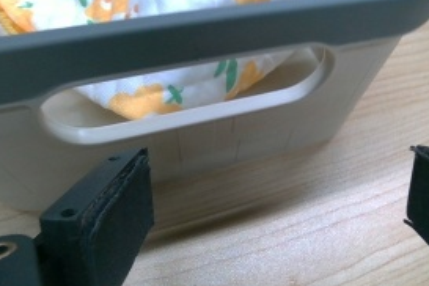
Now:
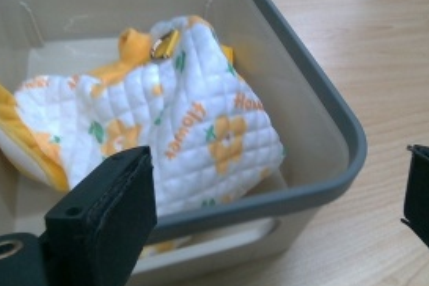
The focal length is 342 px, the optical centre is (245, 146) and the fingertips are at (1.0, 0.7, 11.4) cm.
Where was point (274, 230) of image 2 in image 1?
[322, 82]
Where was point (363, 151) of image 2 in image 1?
out of view
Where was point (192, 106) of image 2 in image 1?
out of view
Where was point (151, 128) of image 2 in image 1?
out of view
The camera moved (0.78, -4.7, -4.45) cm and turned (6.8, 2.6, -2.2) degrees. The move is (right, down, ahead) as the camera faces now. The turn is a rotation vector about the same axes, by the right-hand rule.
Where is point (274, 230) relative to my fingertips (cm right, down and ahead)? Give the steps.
Same point in image 1: (322, 82)
Lens distortion: small
Corrected for the turn = (322, 82) rotated by (-6.8, -2.6, 2.2) degrees = (306, 126)
Disparity in y = 126 − 230 = -104 px
Pixels from centre = 126 − 146 = -20 px
Depth = (focal length × move down − pixels from centre × move ahead) / disparity = (342 × (-4.7) − (-20) × (-4.45)) / (-104) = (-1607.4 − 89) / (-104) = -1696.4 / (-104) = 16.3 cm
Right of the camera = (x − centre x) × depth / focal length = (274 − 245) × 16.3 / 342 = 1.4 cm
Down from the camera = (y − centre y) × depth / focal length = (230 − 146) × 16.3 / 342 = 4.0 cm
From the fingertips = (right, down, depth) − fingertips = (1.4, 4.0, 16.3) − (1.0, 0.7, 11.4) = (0.4, 3.3, 4.9) cm
Between the fingers? no
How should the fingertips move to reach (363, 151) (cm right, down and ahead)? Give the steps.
Same point in image 1: out of view, so can't triangulate
Depth by eye ≈ 16.3 cm
Right of the camera = (x − centre x) × depth / focal length = (363 − 245) × 16.3 / 342 = 5.6 cm
Down from the camera = (y − centre y) × depth / focal length = (151 − 146) × 16.3 / 342 = 0.2 cm
From the fingertips = (right, down, depth) − fingertips = (5.6, 0.2, 16.3) − (1.0, 0.7, 11.4) = (4.6, -0.5, 4.9) cm
Between the fingers? no
